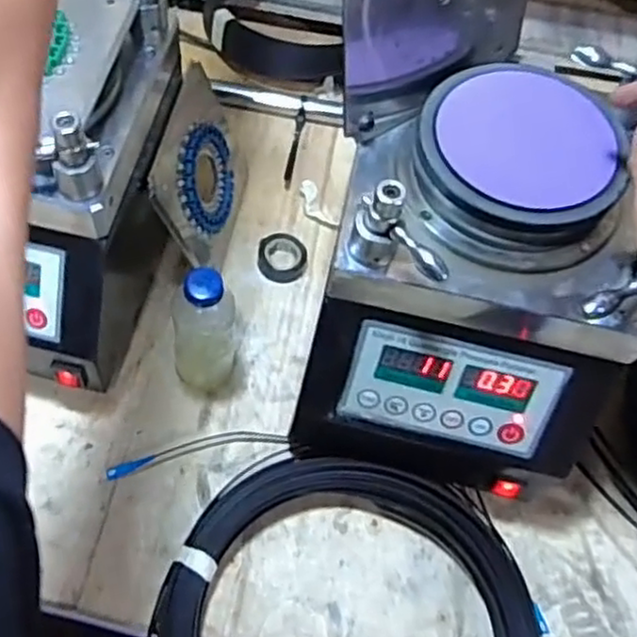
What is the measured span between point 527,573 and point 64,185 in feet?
1.708

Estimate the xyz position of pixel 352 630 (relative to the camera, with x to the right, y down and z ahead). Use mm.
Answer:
(26, 268, 615)

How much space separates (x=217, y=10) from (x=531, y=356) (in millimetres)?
585

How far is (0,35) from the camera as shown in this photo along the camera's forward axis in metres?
0.216

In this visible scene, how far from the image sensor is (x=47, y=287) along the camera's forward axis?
551mm

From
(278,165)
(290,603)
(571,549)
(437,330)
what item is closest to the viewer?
(437,330)

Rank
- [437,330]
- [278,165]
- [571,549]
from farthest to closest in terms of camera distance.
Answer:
[278,165], [571,549], [437,330]

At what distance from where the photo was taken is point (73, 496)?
0.627 metres

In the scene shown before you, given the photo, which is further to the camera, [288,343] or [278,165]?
[278,165]

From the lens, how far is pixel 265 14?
1031 mm

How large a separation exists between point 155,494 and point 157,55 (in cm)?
39.4

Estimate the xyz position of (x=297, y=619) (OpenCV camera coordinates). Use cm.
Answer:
(-2.1, 26.0, 61.1)

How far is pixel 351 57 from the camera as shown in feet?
1.603

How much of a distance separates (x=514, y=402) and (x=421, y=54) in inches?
10.67

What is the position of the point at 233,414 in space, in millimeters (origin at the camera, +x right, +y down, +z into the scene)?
(-87, 94, 689)

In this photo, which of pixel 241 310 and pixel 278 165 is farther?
pixel 278 165

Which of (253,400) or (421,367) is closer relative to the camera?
(421,367)

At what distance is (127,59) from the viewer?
0.552 metres

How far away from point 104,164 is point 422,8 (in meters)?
0.253

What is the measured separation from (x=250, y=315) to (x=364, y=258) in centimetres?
26.8

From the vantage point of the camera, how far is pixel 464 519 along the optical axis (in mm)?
628

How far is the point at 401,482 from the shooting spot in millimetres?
636

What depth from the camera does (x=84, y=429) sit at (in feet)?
2.165
